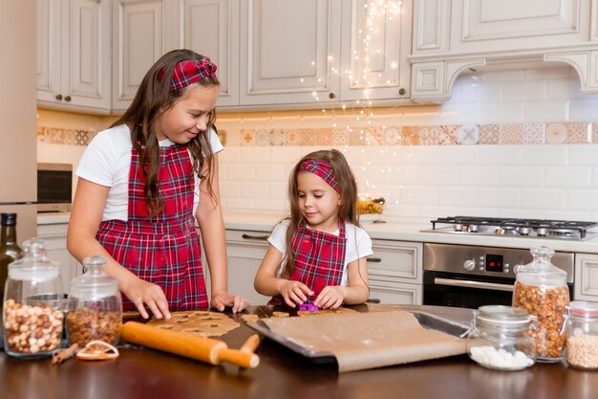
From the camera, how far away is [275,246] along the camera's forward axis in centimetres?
210

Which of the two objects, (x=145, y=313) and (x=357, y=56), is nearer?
(x=145, y=313)

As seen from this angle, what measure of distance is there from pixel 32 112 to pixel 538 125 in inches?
89.5

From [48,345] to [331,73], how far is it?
2.49 meters

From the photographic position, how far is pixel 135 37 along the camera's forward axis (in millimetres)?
3945

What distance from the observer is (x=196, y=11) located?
3.73 meters

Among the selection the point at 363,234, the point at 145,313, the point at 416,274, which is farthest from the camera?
the point at 416,274

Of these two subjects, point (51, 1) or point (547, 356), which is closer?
point (547, 356)

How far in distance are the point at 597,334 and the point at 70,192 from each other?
327cm

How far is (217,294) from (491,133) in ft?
6.74

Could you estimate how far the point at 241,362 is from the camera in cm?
102

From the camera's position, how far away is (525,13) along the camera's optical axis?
2.88m

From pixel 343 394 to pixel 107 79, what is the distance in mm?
3456

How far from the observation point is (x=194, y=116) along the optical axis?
170 centimetres

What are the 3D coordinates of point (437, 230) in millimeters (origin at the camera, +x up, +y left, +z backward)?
(-136, -617, -2941)

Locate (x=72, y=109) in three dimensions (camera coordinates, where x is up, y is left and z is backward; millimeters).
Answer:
(526, 1330, -3885)

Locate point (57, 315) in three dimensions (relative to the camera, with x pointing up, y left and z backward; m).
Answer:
(-0.20, 0.41, -1.12)

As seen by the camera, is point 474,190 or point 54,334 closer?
point 54,334

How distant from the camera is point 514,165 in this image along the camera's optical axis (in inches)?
128

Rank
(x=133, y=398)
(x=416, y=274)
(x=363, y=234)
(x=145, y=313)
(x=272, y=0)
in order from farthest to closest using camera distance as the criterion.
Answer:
(x=272, y=0) → (x=416, y=274) → (x=363, y=234) → (x=145, y=313) → (x=133, y=398)

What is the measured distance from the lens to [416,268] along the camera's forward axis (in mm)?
2889

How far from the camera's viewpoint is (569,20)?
110 inches

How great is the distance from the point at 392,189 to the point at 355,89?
0.59 meters
